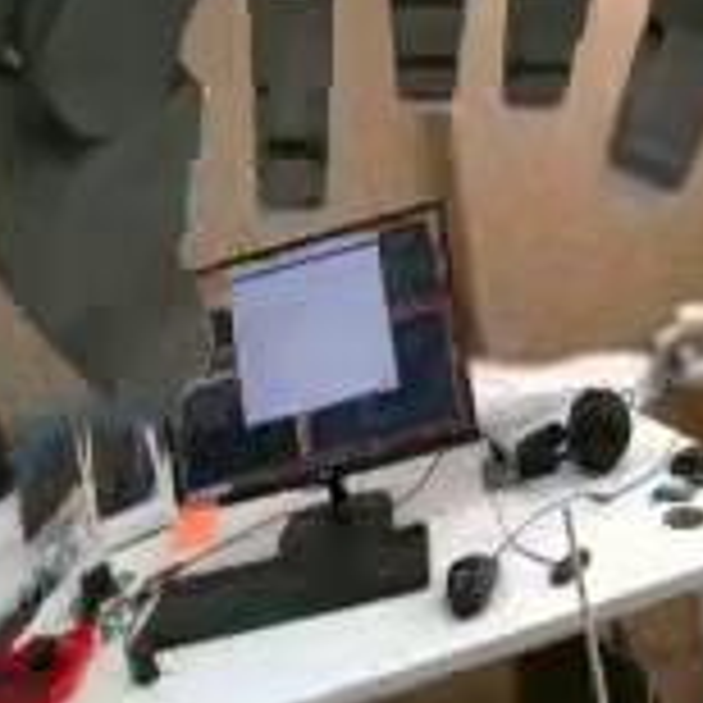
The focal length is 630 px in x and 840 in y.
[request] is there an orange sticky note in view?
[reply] Yes, there's an orange sticky note.
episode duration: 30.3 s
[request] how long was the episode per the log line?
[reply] 30.3 s
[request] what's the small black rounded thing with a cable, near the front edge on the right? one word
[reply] Mouse
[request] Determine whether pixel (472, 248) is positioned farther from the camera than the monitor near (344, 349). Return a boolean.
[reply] True
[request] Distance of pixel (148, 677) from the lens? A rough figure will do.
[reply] Approximately 34 inches.
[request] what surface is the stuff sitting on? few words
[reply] A white desk
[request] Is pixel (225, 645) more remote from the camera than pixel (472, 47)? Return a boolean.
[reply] False
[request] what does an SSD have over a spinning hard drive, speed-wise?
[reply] An SSD reads and writes data much faster because it has no moving parts.
